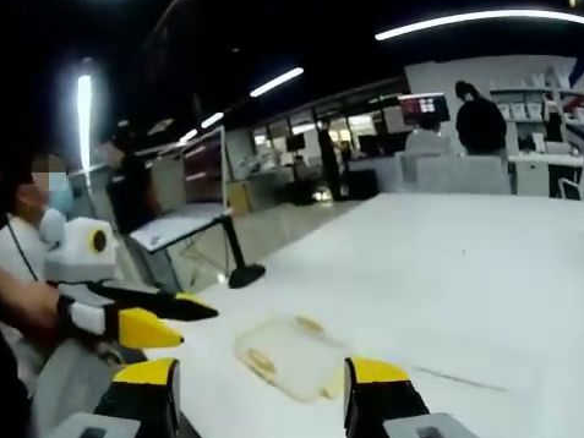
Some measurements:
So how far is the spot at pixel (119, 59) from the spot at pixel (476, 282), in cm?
About 356.2 centimeters.
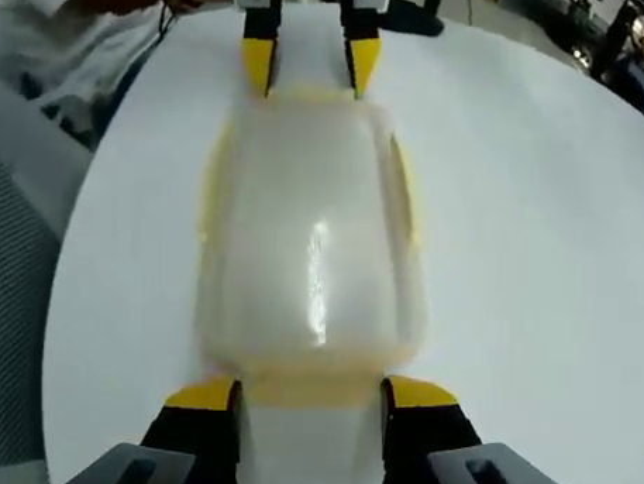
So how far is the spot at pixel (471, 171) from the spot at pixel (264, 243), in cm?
About 15.2 centimeters.
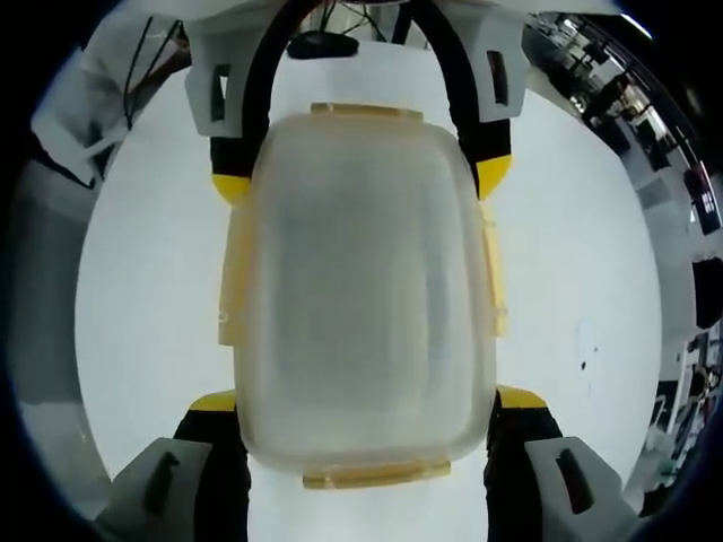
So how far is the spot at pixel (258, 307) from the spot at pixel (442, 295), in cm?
About 8.7 centimeters.
